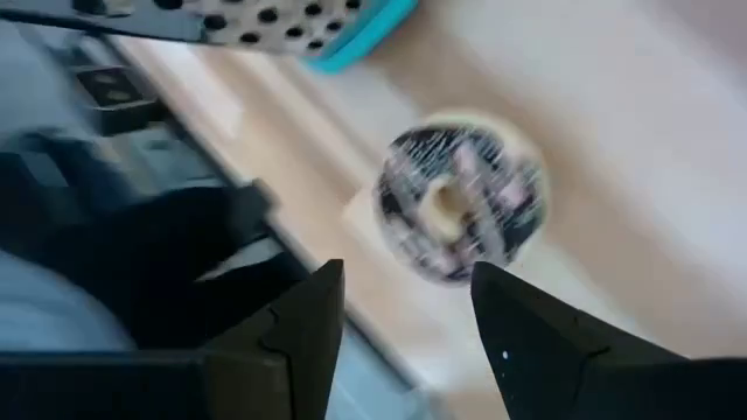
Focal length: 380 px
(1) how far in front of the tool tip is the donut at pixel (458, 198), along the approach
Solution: Roughly 6.6 centimeters.
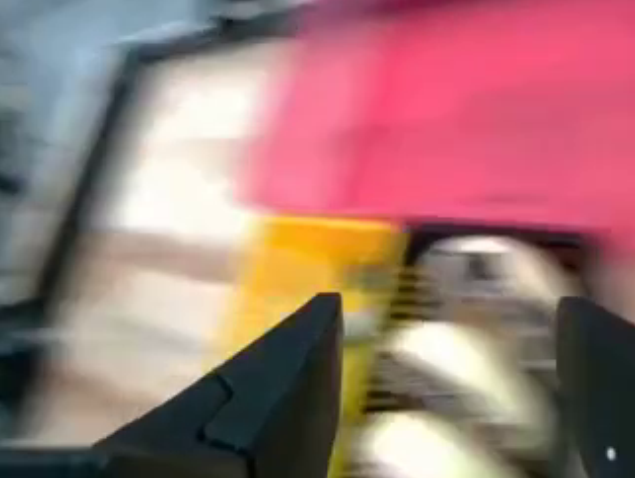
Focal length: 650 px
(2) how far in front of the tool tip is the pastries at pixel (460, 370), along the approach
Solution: Roughly 13.2 centimeters.
